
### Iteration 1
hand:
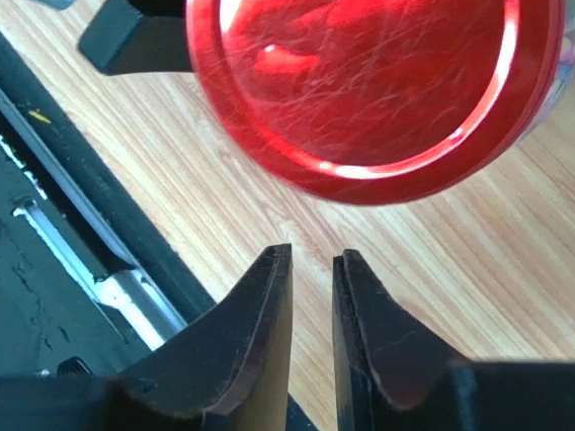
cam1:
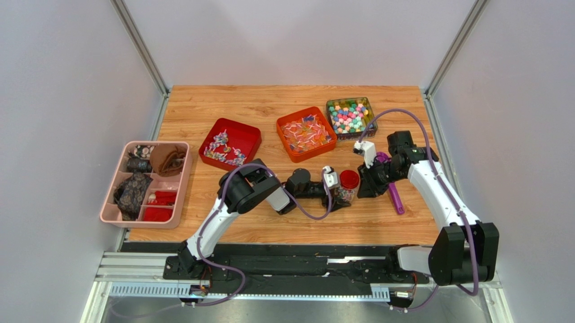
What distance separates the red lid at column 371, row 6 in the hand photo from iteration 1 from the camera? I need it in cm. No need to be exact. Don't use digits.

Ten centimetres

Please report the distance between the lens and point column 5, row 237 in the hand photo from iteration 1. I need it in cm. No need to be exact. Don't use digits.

Thirty-four centimetres


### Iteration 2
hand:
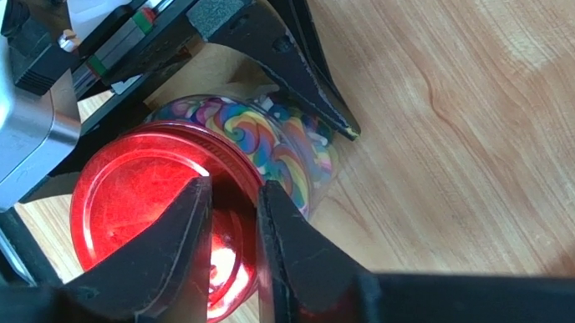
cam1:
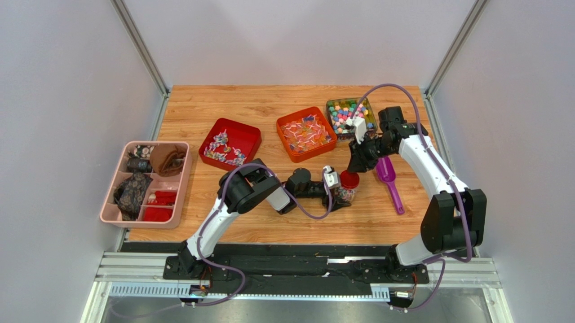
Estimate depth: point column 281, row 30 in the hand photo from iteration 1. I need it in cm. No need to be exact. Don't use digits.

Eleven centimetres

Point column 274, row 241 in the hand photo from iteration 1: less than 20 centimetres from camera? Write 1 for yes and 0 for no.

0

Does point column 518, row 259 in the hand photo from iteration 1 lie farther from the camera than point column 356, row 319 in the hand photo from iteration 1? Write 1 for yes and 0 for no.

1

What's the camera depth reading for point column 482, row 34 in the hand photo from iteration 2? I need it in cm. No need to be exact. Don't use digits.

Twenty-five centimetres

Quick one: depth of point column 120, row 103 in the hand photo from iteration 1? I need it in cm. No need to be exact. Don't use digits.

Twenty-nine centimetres

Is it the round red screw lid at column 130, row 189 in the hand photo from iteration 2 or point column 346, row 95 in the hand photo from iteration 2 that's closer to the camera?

The round red screw lid at column 130, row 189 in the hand photo from iteration 2

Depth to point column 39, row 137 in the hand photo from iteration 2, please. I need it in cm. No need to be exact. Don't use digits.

Thirteen centimetres

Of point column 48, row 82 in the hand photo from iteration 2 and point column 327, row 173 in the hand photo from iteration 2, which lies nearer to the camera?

Point column 48, row 82 in the hand photo from iteration 2

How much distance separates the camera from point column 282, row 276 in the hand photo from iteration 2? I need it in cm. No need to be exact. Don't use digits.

Eight centimetres

